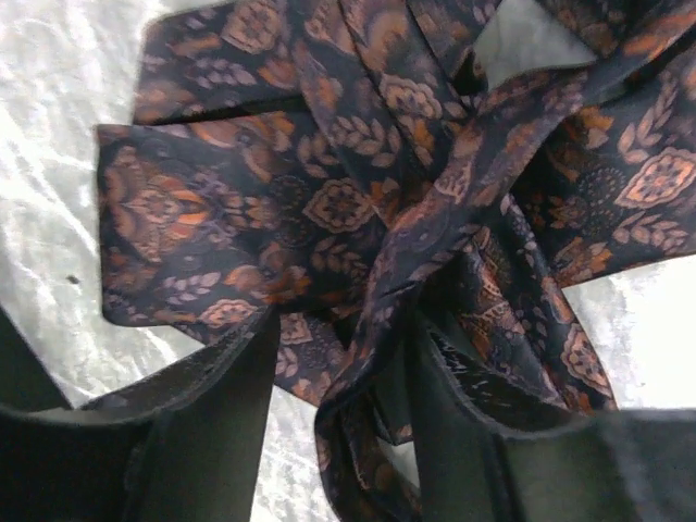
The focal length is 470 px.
Distance between point <208, 439> and point <356, 368> please
In metres, please. Answer: 0.052 metres
Measure the straight-line distance from point <310, 232> to point <439, 76>. In metres, please. Answer: 0.054 metres
which is nearer, point <10, 346> or point <439, 76> Answer: point <439, 76>
camera to point <174, 171> distance pls
In metres, please. Answer: 0.134 metres
Camera-to-point <96, 320> range, in metres? Answer: 0.199 metres
the depth at point <310, 232>, in metres? Answer: 0.135 metres
In this picture, how far from the camera is point <356, 368>, in metres? Answer: 0.126 metres
